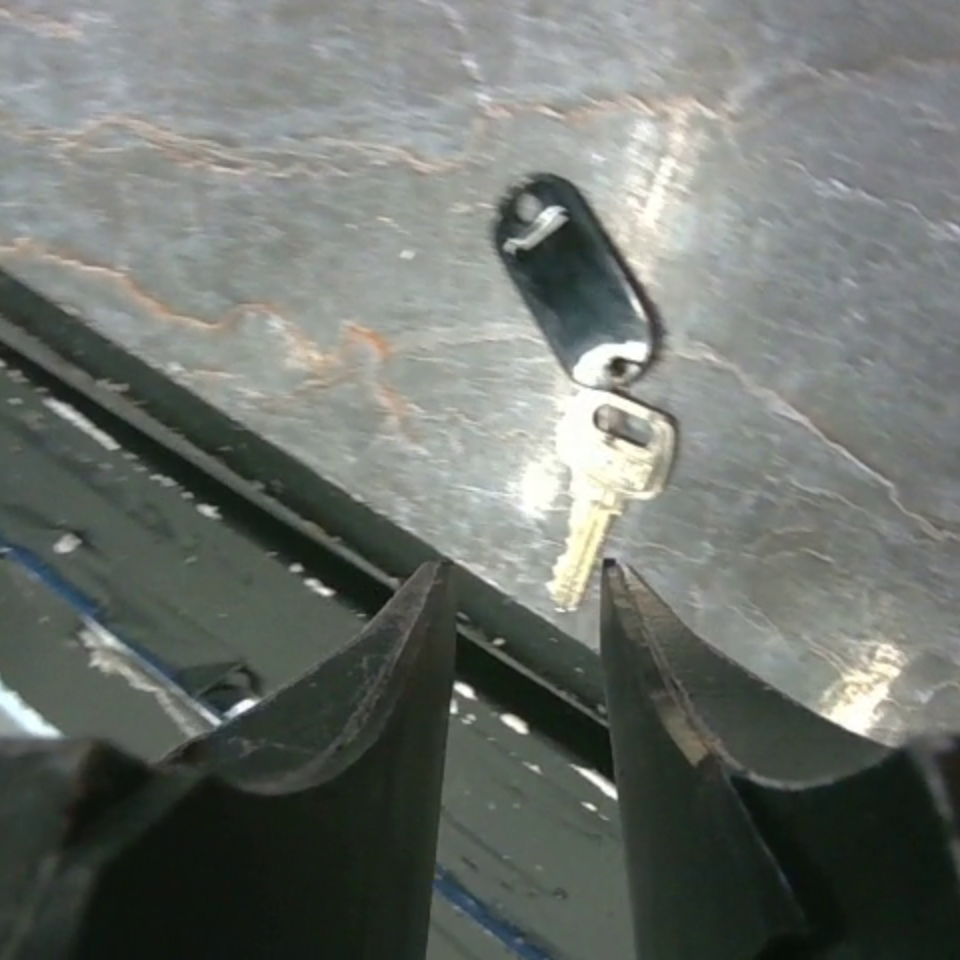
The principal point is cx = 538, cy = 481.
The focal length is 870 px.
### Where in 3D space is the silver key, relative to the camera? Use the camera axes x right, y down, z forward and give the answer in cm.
1.6, -0.9, 18.6

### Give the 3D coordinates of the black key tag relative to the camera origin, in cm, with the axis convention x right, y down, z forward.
0.6, -4.4, 18.1

